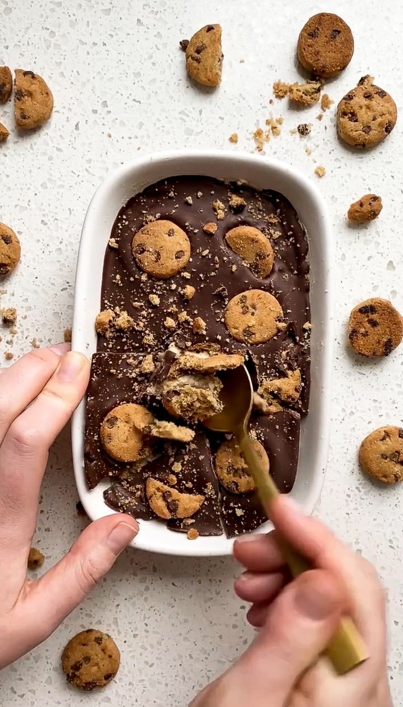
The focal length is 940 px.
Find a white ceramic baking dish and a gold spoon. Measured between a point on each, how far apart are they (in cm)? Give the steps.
White ceramic baking dish: pixel (320, 314), depth ≈ 44.7 cm
Gold spoon: pixel (267, 488), depth ≈ 40.8 cm
Gap in the image plane ≈ 8.3 cm
Depth gap = 44.7 - 40.8 = 3.9 cm
Total distance = √(gap in the image plane² + depth gap²) = √(8.3² + 3.9²) = 9.2 cm
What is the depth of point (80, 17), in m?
0.48
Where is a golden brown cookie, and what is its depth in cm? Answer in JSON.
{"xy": [366, 114], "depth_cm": 47.4}
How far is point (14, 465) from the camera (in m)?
0.41
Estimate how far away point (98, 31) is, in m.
0.48
